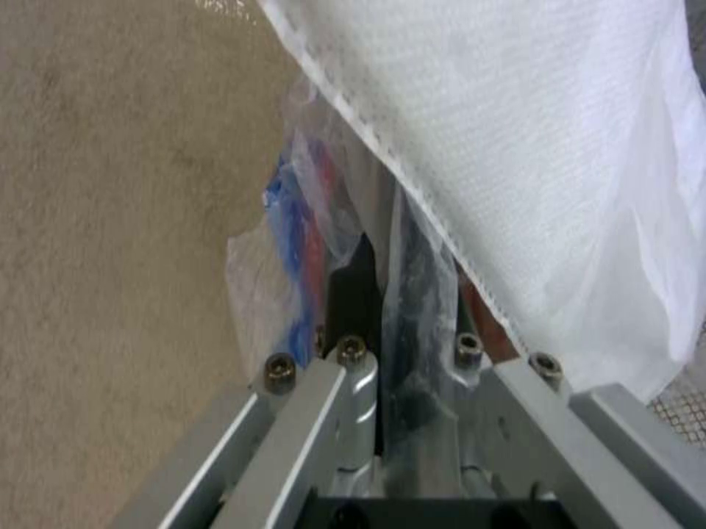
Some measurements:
[request] Distance from the spot at column 170, row 476 to the spot at column 108, row 134 in mm? Number only.
[reply] 426
[request] checking depth order, the spot at column 103, row 321 or the spot at column 170, row 476 nearer the camera?
[reply] spot at column 170, row 476
[request] Please report the distance between the lens and the spot at column 108, row 134. Report lengths in mm. Number only.
[reply] 393
[request] What's the range from the camera to the spot at column 600, row 142 in mm? Number only.
[reply] 119
[request] Find the depth of the spot at column 44, row 61. Report lengths in mm. Number only.
[reply] 385
[request] Does the spot at column 558, row 455 or the spot at column 32, row 438 sit farther from the camera?
[reply] spot at column 32, row 438
